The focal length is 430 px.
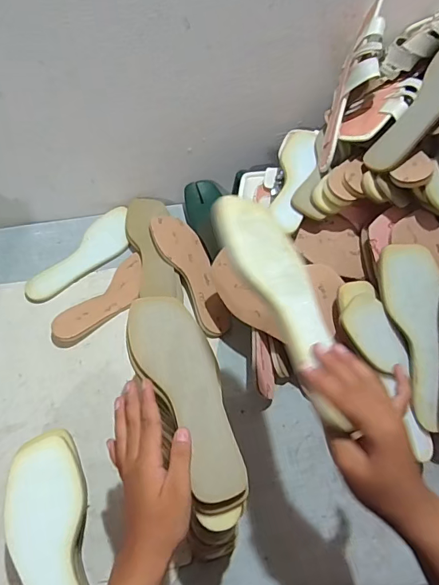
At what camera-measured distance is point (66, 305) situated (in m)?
0.706

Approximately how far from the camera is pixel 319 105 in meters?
0.732

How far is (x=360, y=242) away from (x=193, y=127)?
34.0 cm

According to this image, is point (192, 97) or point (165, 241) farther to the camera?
point (165, 241)

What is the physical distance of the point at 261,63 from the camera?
662 mm

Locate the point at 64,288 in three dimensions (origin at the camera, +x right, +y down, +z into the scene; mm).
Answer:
(-264, -7, 739)

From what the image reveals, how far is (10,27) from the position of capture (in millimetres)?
554

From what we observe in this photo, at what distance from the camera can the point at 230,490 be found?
1.353 ft

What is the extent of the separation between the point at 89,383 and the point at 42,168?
0.373 metres

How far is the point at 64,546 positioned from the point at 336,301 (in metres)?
0.418

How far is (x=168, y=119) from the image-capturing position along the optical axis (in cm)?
70.5

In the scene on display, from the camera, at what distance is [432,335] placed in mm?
552

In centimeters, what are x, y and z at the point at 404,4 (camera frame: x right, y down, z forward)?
(26.9, -41.8, 61.8)

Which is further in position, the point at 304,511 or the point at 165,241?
the point at 165,241

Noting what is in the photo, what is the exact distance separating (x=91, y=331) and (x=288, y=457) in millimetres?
350

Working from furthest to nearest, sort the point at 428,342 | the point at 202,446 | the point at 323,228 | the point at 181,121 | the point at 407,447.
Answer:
the point at 181,121 > the point at 323,228 > the point at 428,342 > the point at 202,446 > the point at 407,447

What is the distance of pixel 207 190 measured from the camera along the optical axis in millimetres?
824

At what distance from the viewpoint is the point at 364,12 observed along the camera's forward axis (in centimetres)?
61.1

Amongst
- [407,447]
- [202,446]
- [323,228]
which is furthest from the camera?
[323,228]

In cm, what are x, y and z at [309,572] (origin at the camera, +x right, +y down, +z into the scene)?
(10.7, 33.2, 51.7)

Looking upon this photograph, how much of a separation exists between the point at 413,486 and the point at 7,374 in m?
0.569

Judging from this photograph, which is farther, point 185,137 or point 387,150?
point 185,137

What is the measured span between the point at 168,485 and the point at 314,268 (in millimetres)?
350
